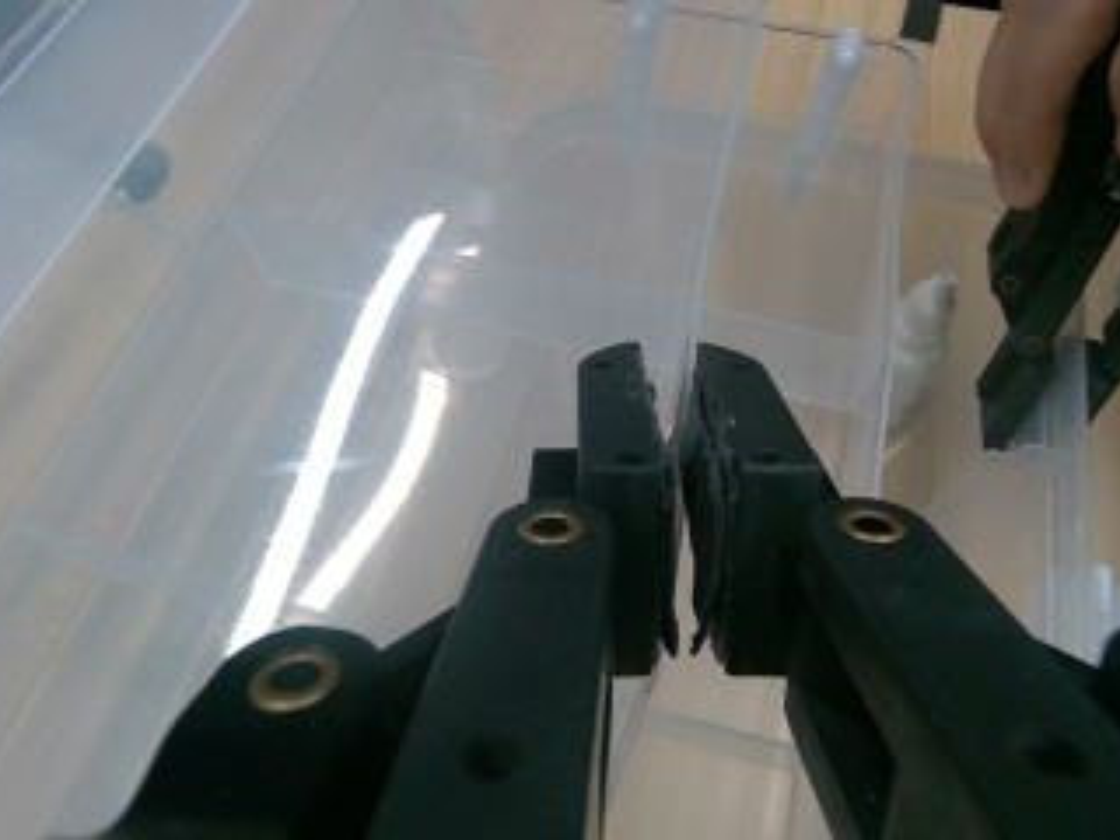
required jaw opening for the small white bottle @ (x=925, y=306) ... 2.0 centimetres.
